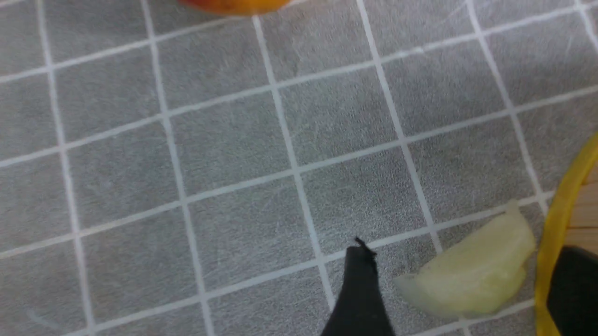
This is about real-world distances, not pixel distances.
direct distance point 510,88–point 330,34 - 8.2 cm.
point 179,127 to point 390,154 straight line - 9.2 cm.
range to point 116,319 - 16.8 cm.
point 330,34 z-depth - 19.1 cm.
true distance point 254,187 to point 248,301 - 4.6 cm.
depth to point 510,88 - 18.5 cm.
